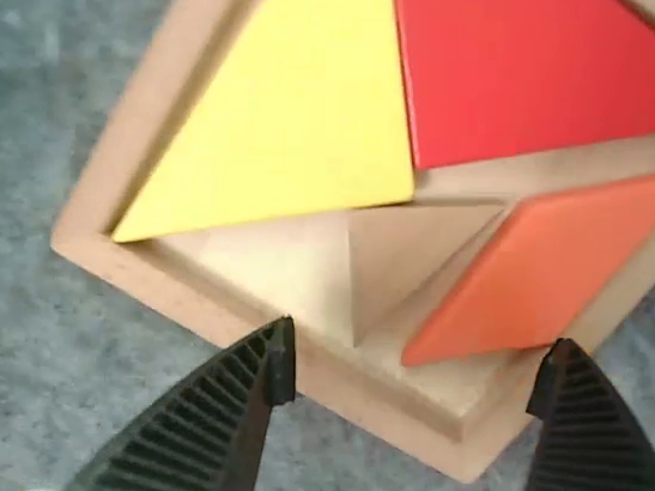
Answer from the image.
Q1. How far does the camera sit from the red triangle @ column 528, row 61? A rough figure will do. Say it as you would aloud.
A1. eleven centimetres

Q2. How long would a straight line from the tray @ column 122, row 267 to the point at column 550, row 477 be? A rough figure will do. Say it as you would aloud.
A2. ten centimetres

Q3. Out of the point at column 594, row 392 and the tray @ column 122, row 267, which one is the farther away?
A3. the tray @ column 122, row 267

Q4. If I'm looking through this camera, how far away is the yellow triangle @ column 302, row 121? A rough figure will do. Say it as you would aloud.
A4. twelve centimetres

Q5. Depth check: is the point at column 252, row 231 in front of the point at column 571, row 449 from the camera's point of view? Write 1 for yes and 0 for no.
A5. 0

